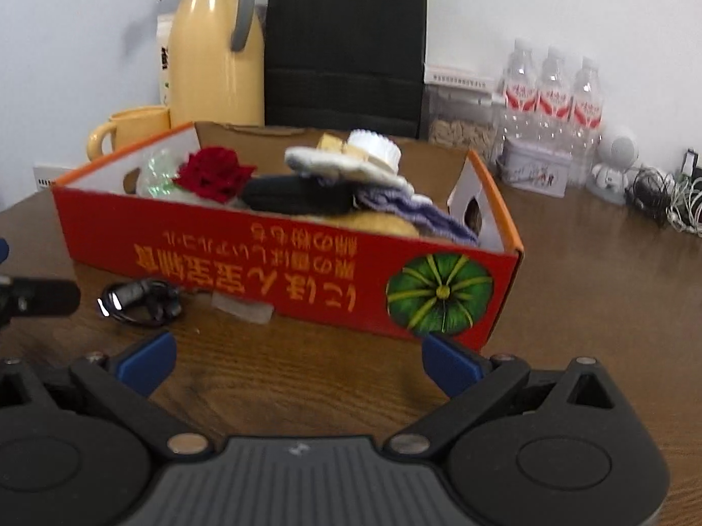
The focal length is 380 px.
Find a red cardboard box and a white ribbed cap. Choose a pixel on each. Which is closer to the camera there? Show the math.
Red cardboard box: at (365, 281), depth ≈ 20.5 cm
White ribbed cap: at (374, 144), depth ≈ 23.3 cm
Comparison: 20.5 < 23.3
Closer to the camera: red cardboard box
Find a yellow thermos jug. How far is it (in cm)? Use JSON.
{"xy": [215, 38], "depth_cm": 43.4}
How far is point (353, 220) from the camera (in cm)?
23.2
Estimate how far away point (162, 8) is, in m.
0.69
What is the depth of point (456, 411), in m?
0.07
